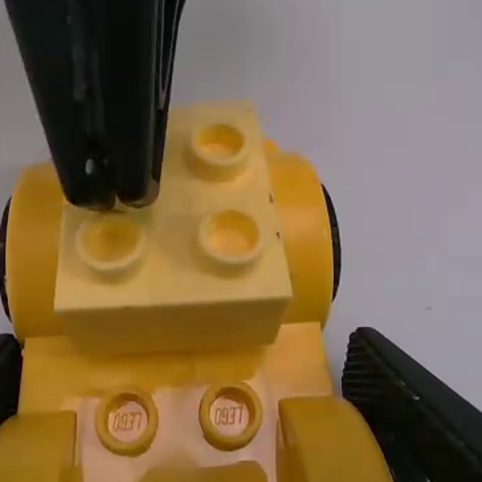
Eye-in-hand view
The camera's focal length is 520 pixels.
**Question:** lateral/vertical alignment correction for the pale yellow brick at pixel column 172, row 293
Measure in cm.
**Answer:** 0.2 centimetres to the left, 2.9 centimetres up.

